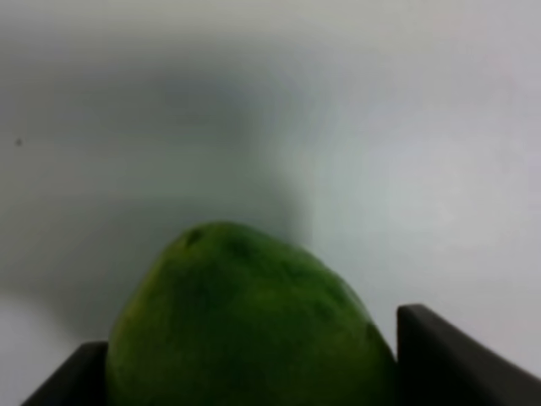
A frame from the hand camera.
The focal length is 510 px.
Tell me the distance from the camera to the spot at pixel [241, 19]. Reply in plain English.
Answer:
Seen from the camera, the spot at pixel [241, 19] lies at a depth of 10.7 centimetres.
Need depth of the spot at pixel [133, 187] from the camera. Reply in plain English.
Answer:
Along the camera's viewing axis, the spot at pixel [133, 187] is 11.5 centimetres out.
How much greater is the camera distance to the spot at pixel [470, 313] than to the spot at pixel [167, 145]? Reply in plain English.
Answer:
With the spot at pixel [167, 145] set to zero depth, the spot at pixel [470, 313] sits at 2.8 centimetres.
